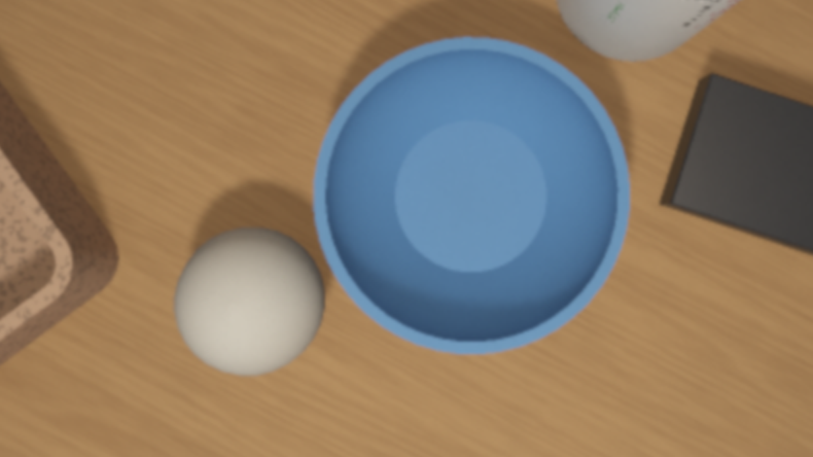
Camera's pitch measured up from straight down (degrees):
4
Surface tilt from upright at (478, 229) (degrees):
90
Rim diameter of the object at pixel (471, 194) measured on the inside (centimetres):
11.0
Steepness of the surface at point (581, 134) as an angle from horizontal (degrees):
61
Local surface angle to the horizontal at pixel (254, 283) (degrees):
23
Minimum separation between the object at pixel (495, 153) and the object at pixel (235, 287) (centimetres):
0.8
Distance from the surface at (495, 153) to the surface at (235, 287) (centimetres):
12.0
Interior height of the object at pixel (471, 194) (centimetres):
3.7
